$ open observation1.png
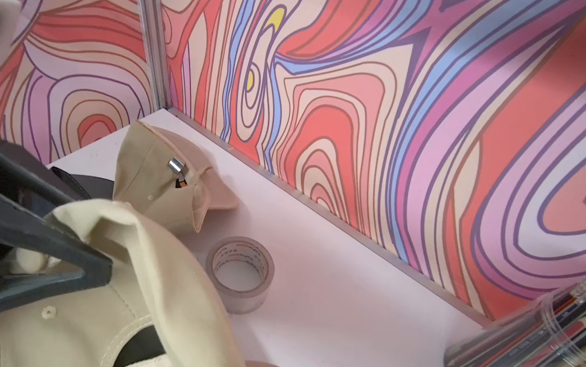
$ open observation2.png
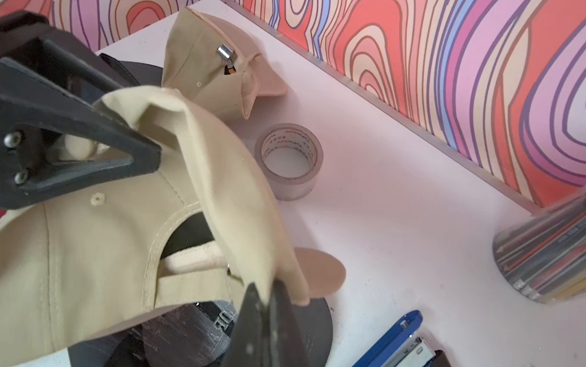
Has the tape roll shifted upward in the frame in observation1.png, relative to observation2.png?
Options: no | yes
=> no
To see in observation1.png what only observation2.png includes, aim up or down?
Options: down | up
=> down
